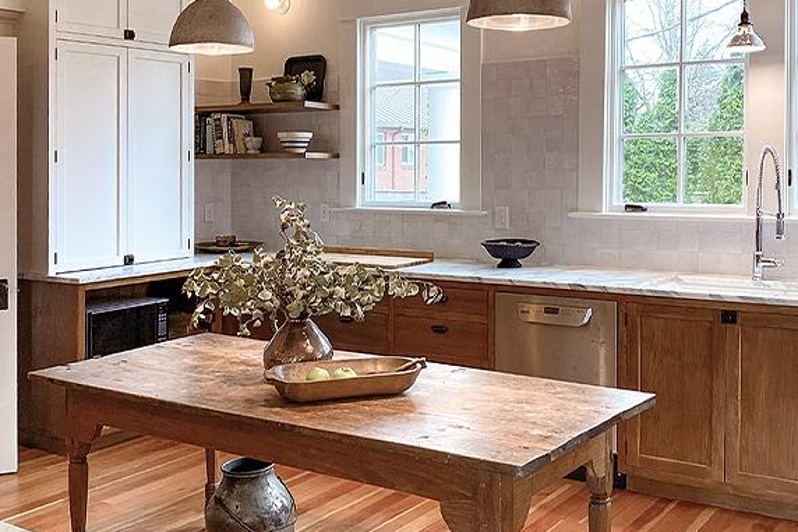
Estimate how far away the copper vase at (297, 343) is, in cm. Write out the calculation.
Endpoints: (262, 356), (332, 345)
Real size ≈ 21.3 cm
Size in the image = √((332 − 262)² + (356 − 345)²) = 71 px
Focal length ≈ 960 px
Distance from the camera = focal length × real size ÷ size in the image = 960 × 21.3 ÷ 71 = 288.0 cm
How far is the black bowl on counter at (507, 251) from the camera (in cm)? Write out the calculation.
Endpoints: (481, 244), (540, 244)
Real size ≈ 29.9 cm
Size in the image = 540 − 481 = 59 px
Distance from the camera = focal length × real size ÷ size in the image = 960 × 29.9 ÷ 59 = 486.5 cm
